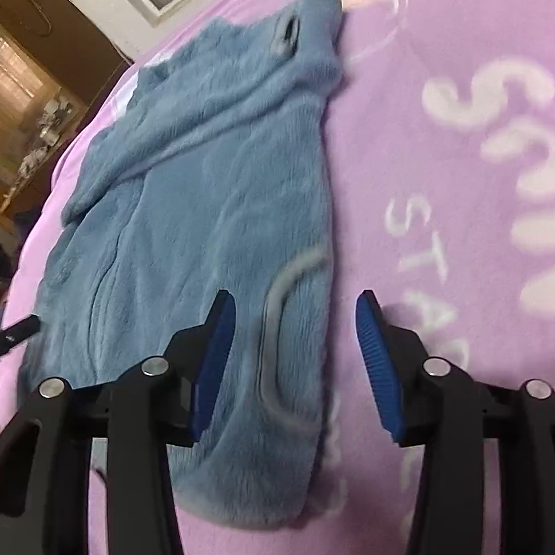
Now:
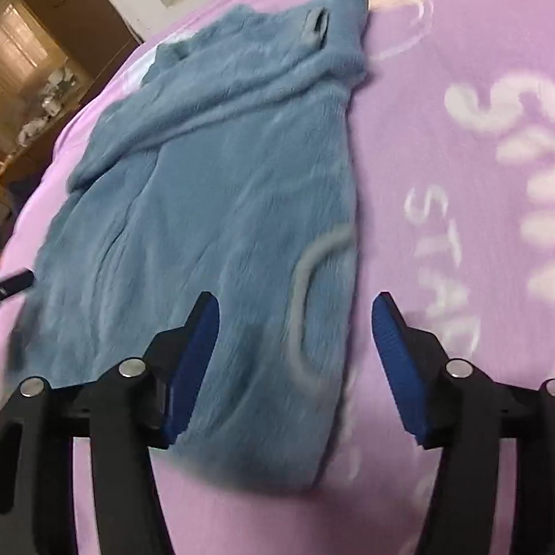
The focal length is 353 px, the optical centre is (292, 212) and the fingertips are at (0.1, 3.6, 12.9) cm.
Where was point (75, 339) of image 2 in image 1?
[76, 372]
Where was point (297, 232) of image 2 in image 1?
[270, 255]
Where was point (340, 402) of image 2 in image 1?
[322, 433]
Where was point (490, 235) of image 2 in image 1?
[477, 243]
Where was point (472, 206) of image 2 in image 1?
[457, 212]
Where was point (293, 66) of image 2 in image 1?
[264, 79]
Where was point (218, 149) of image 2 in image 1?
[198, 172]
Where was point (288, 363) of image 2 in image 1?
[267, 396]
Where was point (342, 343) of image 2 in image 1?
[320, 373]
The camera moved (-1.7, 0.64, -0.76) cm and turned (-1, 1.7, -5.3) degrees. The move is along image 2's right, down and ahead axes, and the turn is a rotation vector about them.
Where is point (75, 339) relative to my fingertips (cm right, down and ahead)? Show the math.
Match in image 1: (76, 372)
Lens distortion: too large to triangulate
Estimated depth ≈ 19.8 cm
Right of the camera ≈ -15.0 cm
Down from the camera ≈ 8.8 cm
Offset = (right, down, depth) - fingertips = (-15.0, 8.8, 19.8) - (0.1, 3.6, 12.9) = (-15.1, 5.2, 6.9) cm
Would the fingertips close on that exact spot? no
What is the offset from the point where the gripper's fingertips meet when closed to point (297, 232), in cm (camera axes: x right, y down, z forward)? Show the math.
Match in image 1: (270, 255)
Lens distortion: small
With the camera's turn undone = (270, 255) rotated by (1, -1.7, 5.3) degrees = (256, 246)
Shift in x = 256 - 297 = -41 px
Pixels from centre = 256 - 292 = -36 px
Depth = (focal length × move right - pixels from centre × move ahead) / shift = (353 × (-1.7) - (-36) × (-0.76)) / (-41) = (-600.1 - 27.36) / (-41) = -627.46 / (-41) = 15.3 cm
Right of the camera = (x - centre x) × depth / focal length = (297 - 292) × 15.3 / 353 = 0.2 cm
Down from the camera = (y - centre y) × depth / focal length = (232 - 212) × 15.3 / 353 = 0.9 cm
Offset = (right, down, depth) - fingertips = (0.2, 0.9, 15.3) - (0.1, 3.6, 12.9) = (0.1, -2.7, 2.4) cm
Would the fingertips close on that exact spot? no
